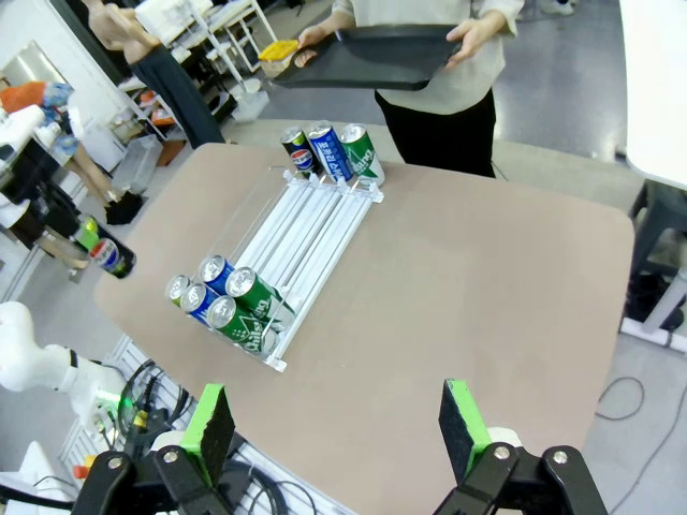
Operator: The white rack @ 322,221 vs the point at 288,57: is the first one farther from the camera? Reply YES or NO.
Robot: NO
